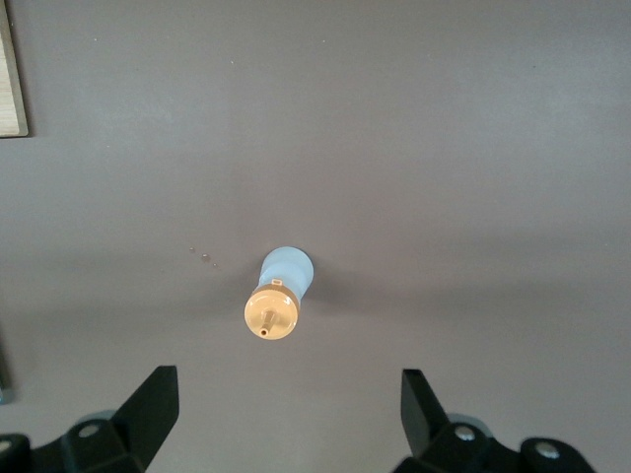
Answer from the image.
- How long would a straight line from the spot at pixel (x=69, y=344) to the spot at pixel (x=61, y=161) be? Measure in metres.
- 0.268 m
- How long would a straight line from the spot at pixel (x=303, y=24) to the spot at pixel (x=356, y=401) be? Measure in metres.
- 0.522 m
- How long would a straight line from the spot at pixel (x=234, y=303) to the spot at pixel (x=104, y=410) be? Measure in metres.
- 0.275 m
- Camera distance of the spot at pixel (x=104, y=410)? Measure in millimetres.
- 581 mm
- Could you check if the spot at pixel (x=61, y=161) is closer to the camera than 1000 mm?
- yes
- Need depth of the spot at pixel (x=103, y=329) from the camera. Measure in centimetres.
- 55.5 cm
